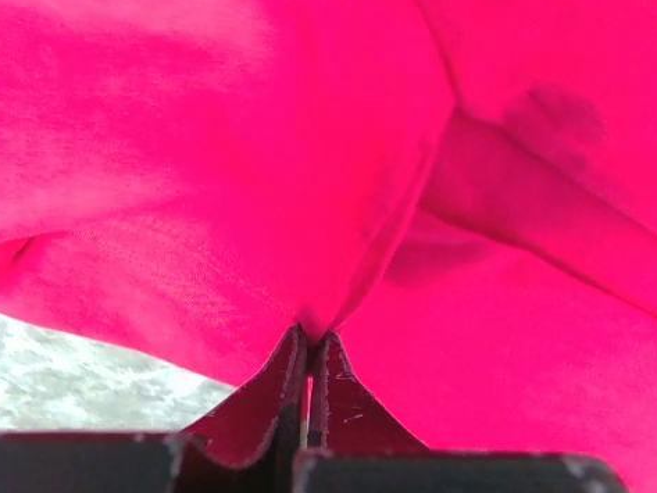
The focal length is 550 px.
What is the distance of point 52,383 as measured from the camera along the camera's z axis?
219 mm

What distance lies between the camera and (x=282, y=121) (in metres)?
0.142

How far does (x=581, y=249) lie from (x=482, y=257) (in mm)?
32

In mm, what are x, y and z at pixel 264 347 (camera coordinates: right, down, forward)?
(-23, 36, 192)

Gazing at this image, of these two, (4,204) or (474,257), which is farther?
(474,257)

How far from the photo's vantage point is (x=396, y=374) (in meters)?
0.201

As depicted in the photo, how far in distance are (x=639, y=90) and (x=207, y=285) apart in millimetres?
134

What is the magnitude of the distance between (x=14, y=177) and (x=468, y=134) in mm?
120

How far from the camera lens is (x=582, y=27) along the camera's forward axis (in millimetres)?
127

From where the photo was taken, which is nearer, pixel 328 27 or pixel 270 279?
pixel 328 27

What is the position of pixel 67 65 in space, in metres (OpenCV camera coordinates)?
(-0.062, -0.043, 0.132)

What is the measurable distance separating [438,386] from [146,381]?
4.55 inches

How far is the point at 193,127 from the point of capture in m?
0.141

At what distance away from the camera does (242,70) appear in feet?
0.442

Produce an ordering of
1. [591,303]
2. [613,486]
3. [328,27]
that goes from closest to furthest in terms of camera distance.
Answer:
1. [613,486]
2. [328,27]
3. [591,303]

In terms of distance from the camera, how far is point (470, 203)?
0.159 meters

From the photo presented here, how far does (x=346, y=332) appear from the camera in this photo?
0.621 feet

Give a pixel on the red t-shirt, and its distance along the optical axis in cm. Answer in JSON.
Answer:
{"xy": [174, 149], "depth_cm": 14.3}
